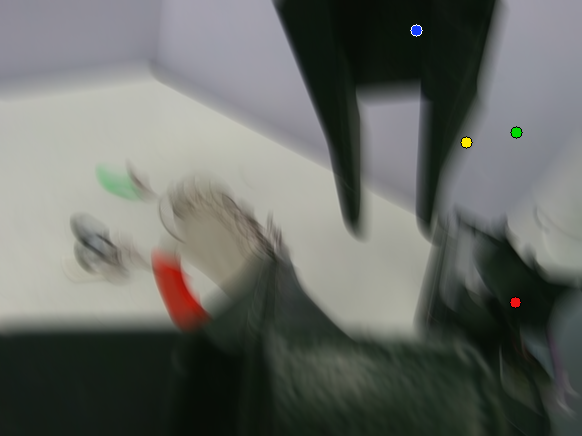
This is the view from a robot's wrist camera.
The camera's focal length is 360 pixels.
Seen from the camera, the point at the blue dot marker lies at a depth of 150 mm.
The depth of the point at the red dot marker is 352 mm.
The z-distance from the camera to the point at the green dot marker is 581 mm.
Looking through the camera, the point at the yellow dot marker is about 622 mm away.
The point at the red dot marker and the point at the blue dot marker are 309 mm apart.
